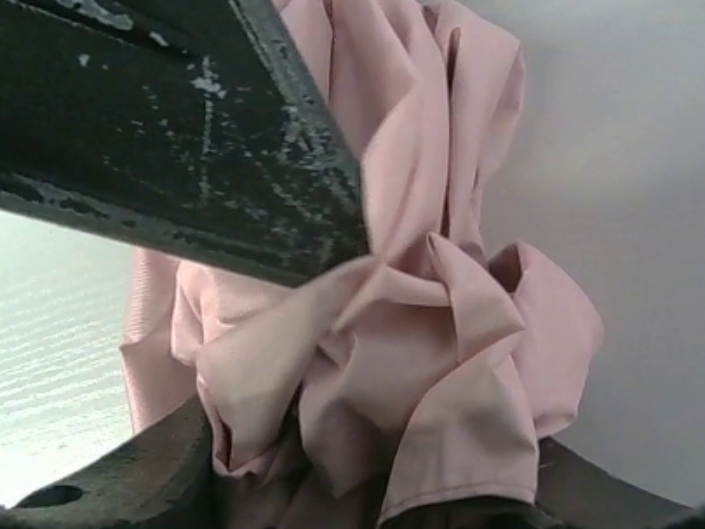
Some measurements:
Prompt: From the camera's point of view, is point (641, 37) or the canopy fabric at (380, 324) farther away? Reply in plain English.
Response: Of the canopy fabric at (380, 324) and point (641, 37), the camera is farther from point (641, 37).

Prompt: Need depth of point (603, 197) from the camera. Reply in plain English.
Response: Point (603, 197) lies at roughly 16.1 centimetres from the camera.

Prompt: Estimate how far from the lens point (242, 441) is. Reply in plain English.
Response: Measured from the camera, point (242, 441) is 9.9 centimetres away.

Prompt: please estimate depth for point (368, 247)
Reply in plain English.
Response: The camera sees point (368, 247) at a depth of 10.2 centimetres.

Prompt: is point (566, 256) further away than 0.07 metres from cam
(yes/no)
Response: Yes.

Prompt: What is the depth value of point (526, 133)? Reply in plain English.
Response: The distance between the lens and point (526, 133) is 17.1 centimetres.

